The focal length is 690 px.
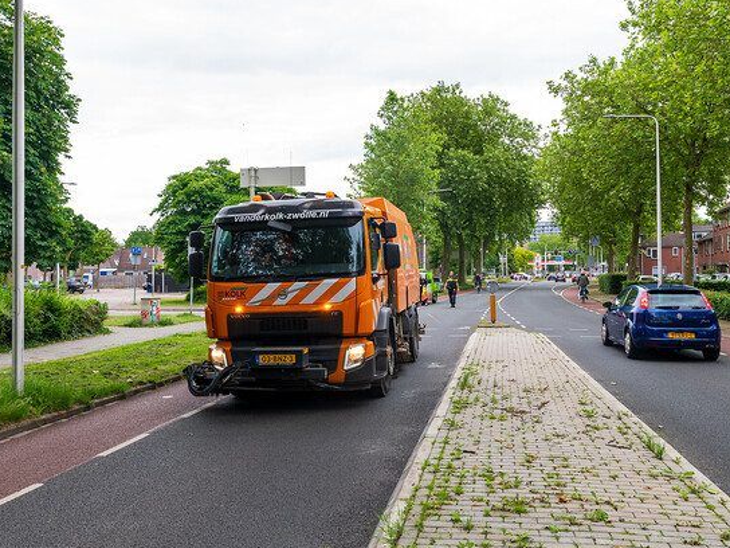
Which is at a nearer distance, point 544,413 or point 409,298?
point 544,413

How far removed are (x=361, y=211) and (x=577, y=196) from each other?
38855 mm

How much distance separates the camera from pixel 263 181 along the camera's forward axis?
18617 millimetres

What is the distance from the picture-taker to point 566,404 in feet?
29.7

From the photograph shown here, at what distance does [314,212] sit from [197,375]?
2698mm

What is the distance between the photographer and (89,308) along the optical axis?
1991cm

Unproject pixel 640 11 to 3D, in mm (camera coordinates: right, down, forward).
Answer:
(11613, -11094, 30246)

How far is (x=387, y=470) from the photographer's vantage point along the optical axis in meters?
6.29

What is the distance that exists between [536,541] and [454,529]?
0.51m

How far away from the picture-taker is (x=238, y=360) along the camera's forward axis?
356 inches

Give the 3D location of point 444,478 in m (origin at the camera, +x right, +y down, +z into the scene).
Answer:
(0.64, 1.66, 5.65)

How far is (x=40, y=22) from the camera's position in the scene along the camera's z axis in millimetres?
25539

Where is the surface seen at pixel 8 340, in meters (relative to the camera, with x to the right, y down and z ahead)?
(-8.45, 1.58, 15.84)

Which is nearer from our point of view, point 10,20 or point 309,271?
point 309,271

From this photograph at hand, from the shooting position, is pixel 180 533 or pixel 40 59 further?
pixel 40 59

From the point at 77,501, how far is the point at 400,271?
7883 millimetres

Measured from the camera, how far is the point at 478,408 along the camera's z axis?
8.78 metres

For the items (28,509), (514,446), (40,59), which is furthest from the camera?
(40,59)

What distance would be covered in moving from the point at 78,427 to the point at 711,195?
122ft

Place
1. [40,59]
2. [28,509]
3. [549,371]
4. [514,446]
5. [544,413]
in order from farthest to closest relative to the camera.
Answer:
[40,59]
[549,371]
[544,413]
[514,446]
[28,509]

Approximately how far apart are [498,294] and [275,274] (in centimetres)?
4999

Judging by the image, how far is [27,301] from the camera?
16.9 m

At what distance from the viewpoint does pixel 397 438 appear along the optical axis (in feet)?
25.0
